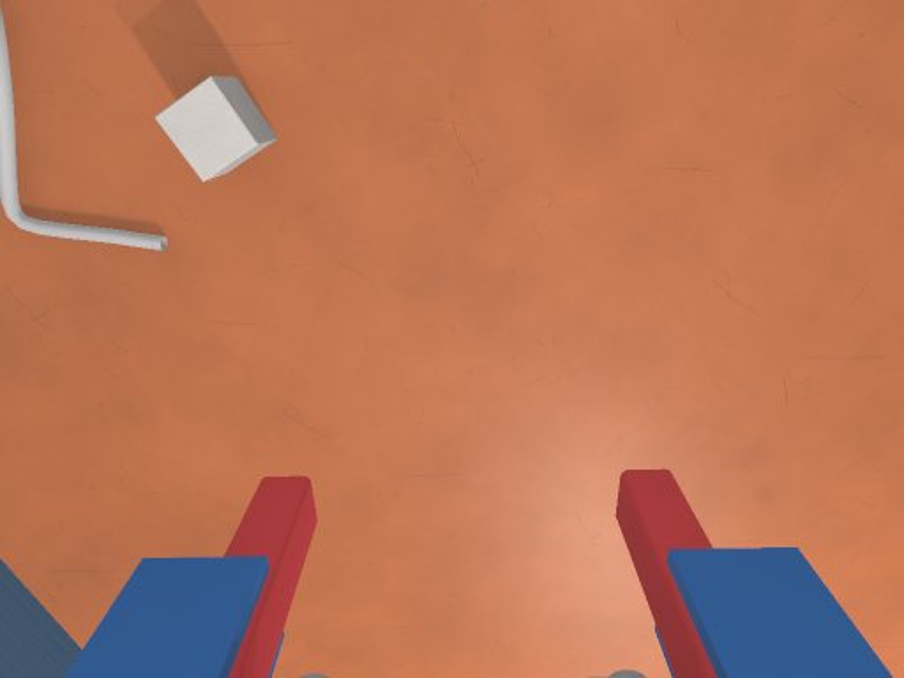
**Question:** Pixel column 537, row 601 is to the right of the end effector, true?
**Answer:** yep

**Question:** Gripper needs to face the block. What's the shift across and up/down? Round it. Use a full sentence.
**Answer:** Relative to where the gripper currently aims, the block lies 9 centimetres left and 6 centimetres up.

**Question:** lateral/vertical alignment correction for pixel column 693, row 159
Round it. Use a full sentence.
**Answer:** Before approaching pixel column 693, row 159, the arm must first move 10 centimetres right and 5 centimetres up.

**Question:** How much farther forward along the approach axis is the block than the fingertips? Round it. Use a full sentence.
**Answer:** The approach-axis offset between the TCP and the block is 14 centimetres.

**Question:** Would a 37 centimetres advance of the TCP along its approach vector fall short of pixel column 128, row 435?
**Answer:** nope

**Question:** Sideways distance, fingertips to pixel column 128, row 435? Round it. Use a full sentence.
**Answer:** Laterally, pixel column 128, row 435 lies away from the gripper tips by 18 centimetres left.

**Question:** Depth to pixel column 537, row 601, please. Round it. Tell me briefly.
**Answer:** The depth of pixel column 537, row 601 is 35 centimetres.

